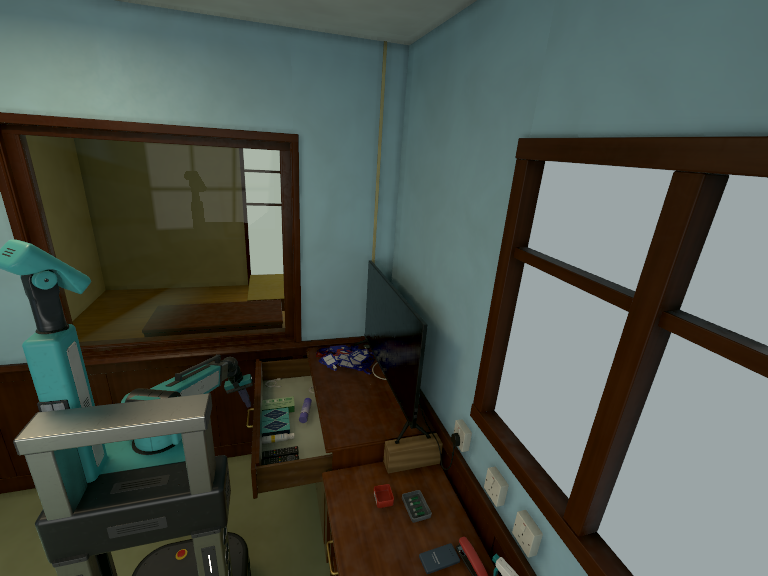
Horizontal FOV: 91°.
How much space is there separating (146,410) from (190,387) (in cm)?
38.6

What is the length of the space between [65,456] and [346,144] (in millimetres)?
1791

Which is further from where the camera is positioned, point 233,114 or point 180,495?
point 233,114

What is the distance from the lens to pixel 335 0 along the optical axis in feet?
4.784

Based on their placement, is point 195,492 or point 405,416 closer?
point 195,492

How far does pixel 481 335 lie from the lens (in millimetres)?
1432

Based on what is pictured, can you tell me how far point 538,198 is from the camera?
117.0cm

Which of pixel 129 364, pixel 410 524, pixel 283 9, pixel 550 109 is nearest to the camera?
pixel 550 109

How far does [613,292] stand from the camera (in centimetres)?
86.9

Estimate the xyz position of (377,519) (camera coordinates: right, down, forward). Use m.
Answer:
(-0.026, 0.916, 1.481)

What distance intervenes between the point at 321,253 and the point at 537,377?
1.476 m

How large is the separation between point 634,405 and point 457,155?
1.111 metres

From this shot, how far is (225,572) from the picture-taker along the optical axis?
1.236 metres

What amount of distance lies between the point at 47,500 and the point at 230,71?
1833 mm

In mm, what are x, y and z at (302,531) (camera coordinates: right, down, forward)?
(-465, 1389, 2136)

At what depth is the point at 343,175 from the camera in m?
2.159

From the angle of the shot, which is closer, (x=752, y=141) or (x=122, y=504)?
(x=752, y=141)

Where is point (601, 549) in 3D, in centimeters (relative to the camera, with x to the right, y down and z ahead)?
(55.7, 66.9, 95.8)

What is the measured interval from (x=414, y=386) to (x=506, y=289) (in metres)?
0.643

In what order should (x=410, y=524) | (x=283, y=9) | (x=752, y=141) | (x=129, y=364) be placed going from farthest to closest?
(x=129, y=364) → (x=283, y=9) → (x=410, y=524) → (x=752, y=141)

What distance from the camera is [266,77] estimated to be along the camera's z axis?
1884 mm

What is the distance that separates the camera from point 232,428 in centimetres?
253.0

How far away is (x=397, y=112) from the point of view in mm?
2120
